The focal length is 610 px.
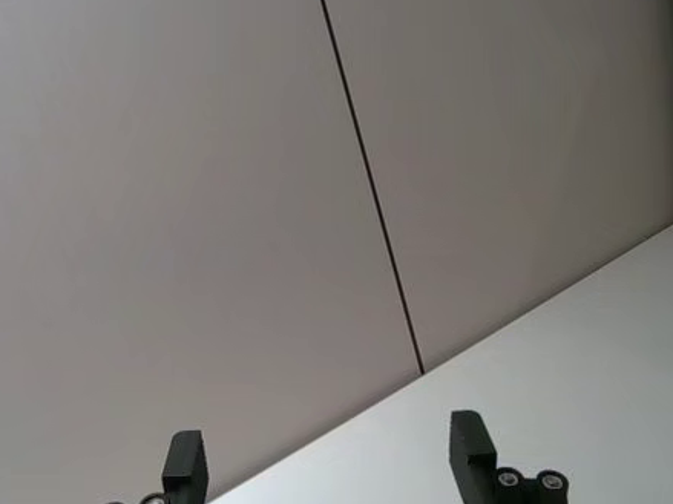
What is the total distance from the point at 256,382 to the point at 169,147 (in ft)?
0.698

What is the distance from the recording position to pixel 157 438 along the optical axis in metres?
0.488

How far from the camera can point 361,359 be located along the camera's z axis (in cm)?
57.4

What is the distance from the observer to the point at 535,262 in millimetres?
673

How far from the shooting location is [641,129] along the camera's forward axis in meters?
0.721

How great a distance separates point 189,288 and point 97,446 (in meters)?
0.141

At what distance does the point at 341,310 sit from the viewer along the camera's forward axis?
55.3cm

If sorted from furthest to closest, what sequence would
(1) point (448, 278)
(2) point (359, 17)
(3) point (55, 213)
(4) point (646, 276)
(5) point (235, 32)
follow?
(4) point (646, 276), (1) point (448, 278), (2) point (359, 17), (5) point (235, 32), (3) point (55, 213)

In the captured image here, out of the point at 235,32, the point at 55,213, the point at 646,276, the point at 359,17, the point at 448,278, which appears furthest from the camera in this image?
the point at 646,276

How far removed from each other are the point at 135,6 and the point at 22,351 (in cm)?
26.2

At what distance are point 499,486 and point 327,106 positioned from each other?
0.402 m

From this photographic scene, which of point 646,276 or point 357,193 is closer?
point 357,193

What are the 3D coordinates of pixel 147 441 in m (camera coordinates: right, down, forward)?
(-0.153, 0.154, 0.484)

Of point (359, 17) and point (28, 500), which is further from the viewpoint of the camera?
point (359, 17)

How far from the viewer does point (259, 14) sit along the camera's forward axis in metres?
0.470

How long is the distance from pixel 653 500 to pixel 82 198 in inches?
17.47

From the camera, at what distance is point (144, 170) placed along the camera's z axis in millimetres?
446

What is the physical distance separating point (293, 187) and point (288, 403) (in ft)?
0.635

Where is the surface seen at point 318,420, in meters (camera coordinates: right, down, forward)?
(-0.018, 0.156, 0.562)

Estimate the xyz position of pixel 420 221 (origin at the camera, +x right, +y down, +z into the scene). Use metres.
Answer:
(0.080, -0.029, 0.582)

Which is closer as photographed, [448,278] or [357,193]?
[357,193]

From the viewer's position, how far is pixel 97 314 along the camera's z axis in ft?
1.467

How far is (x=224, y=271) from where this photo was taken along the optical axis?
492 millimetres
